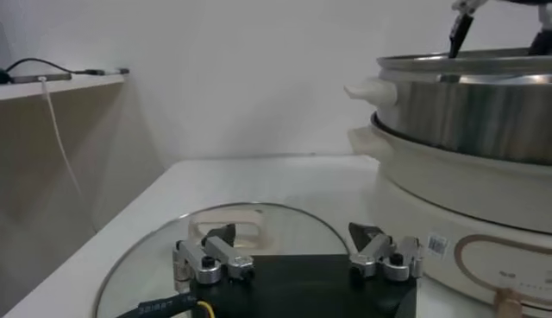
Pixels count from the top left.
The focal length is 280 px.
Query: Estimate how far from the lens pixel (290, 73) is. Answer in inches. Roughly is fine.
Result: 24 in.
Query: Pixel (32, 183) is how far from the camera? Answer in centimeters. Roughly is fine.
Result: 77 cm.
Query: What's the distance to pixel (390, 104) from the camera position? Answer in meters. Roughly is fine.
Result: 0.29 m.
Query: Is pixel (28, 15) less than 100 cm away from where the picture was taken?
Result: Yes.
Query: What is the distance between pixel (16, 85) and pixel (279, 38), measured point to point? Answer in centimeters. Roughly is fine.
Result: 45 cm.
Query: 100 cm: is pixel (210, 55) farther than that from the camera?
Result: No.
